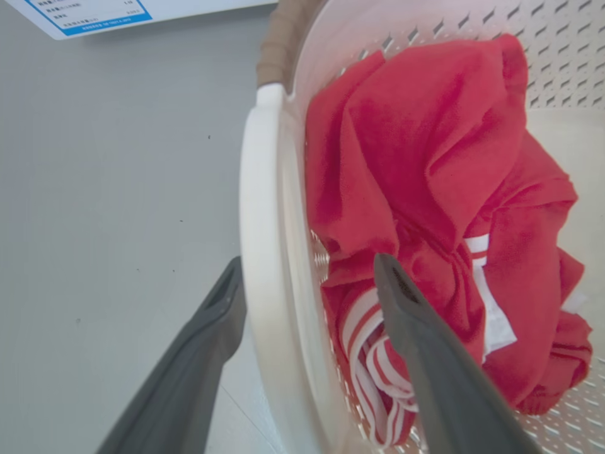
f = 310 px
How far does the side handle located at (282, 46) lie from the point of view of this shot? Measured from the camera, the side handle located at (282, 46) is 8.9 centimeters away.
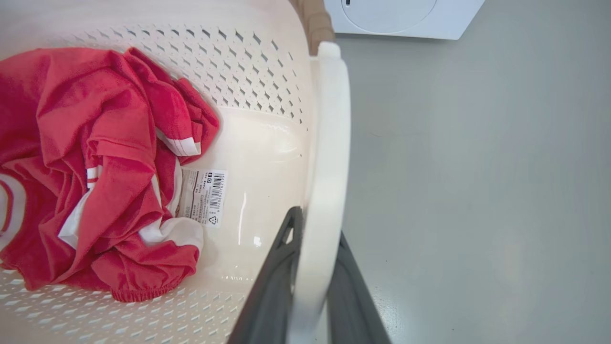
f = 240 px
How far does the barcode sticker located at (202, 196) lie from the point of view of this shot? Measured from the camera, the barcode sticker located at (202, 196) is 22.4 centimeters away.
